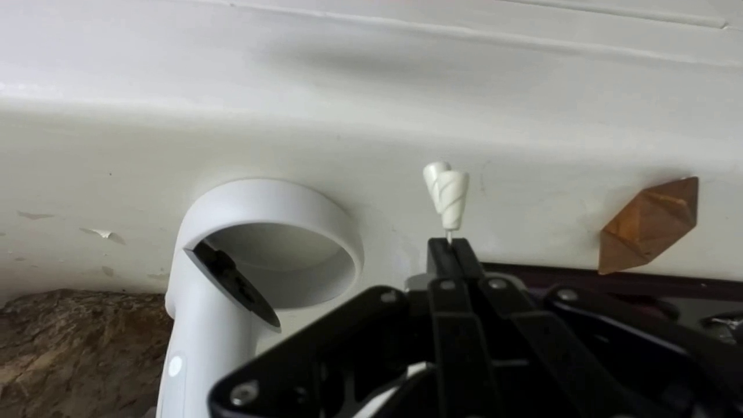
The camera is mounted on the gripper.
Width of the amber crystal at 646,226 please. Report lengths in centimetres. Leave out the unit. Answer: 3.1
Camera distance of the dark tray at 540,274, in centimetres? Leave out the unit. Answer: 27.0
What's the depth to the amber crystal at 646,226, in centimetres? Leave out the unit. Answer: 21.7
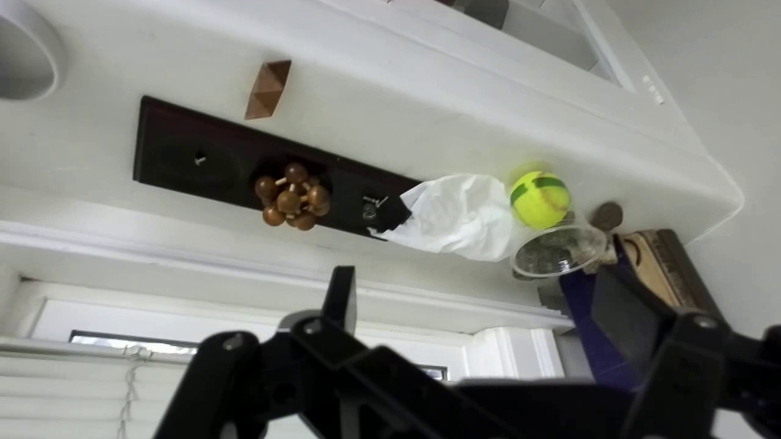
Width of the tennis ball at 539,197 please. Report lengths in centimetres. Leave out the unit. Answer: 6.5
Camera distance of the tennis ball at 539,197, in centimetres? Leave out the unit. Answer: 47.7
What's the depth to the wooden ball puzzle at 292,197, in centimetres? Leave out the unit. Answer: 44.6
